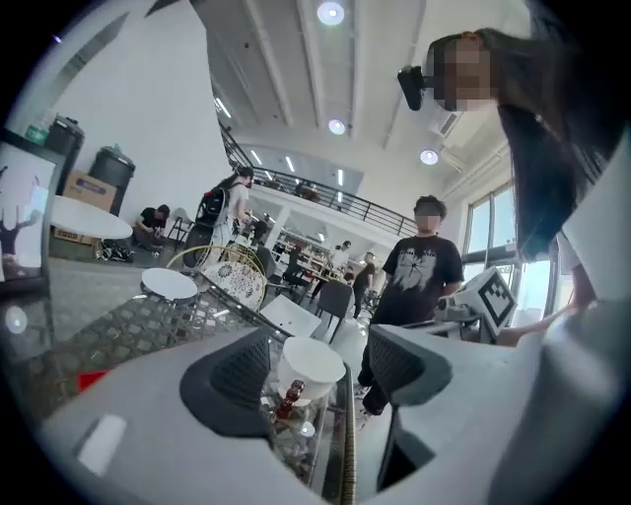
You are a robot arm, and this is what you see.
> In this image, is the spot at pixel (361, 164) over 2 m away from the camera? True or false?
true
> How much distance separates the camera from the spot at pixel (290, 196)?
about 4.74 m
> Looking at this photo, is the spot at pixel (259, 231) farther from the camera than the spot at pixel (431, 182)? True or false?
false
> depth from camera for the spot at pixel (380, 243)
about 4.40 m
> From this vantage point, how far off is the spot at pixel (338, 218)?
about 4.56 m
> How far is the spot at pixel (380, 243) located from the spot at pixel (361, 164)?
about 2.87 m
